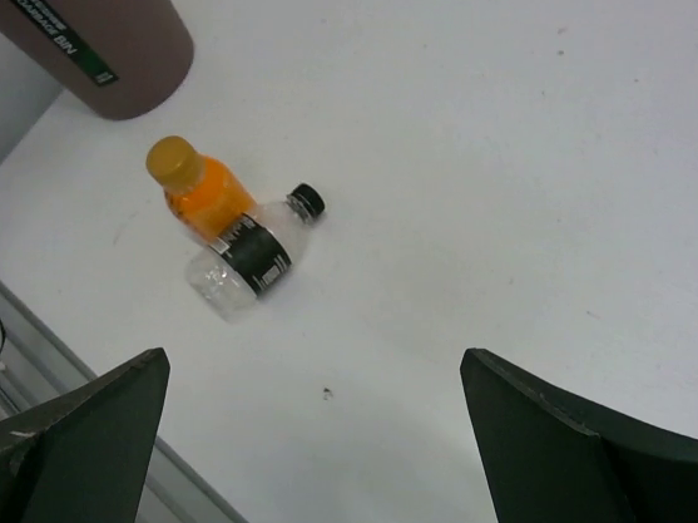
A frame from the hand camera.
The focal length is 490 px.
Input: Not the length, the width: how wide is the orange bottle, in cm?
Output: roughly 5.6cm
Input: Longest side of the orange bottle — how long, in cm?
Output: roughly 8.7cm
Input: how far away is the orange bottle from the camera in this shot
(Unit: cm)
Output: roughly 40.5cm
